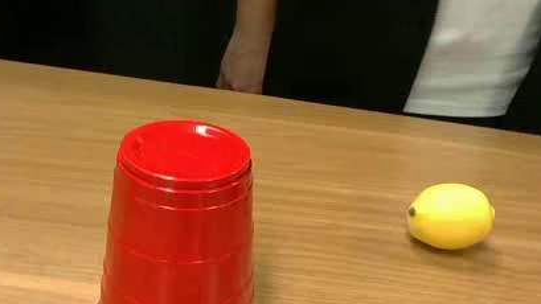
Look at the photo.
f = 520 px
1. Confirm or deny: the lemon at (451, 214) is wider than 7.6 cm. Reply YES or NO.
NO.
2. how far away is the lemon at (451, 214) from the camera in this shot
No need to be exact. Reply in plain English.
37 cm, roughly.
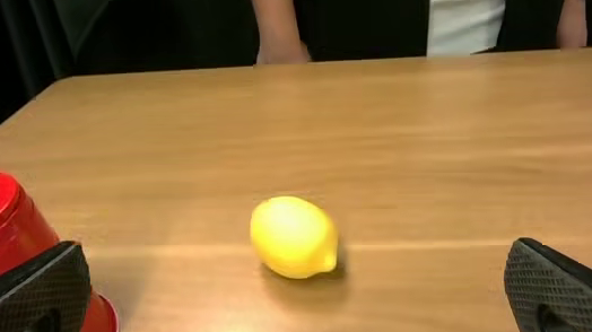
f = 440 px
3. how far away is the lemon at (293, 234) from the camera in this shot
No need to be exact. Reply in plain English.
27 cm, roughly.
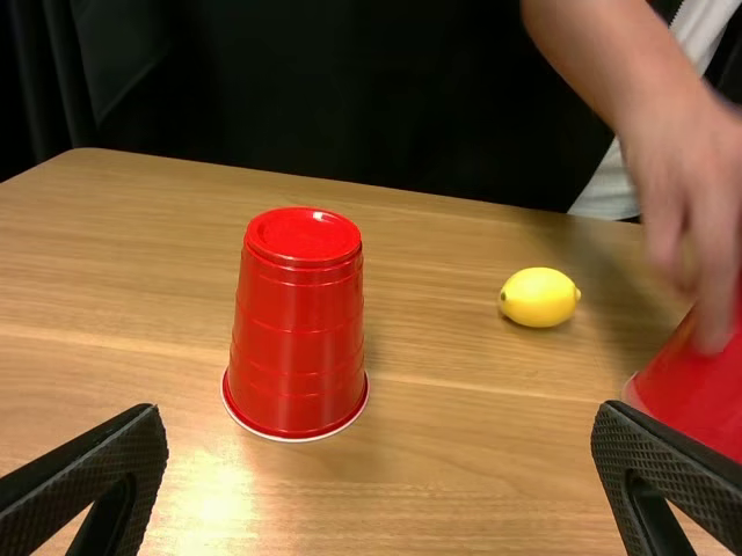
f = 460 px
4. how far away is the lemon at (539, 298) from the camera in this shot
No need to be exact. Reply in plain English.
37 cm, roughly.
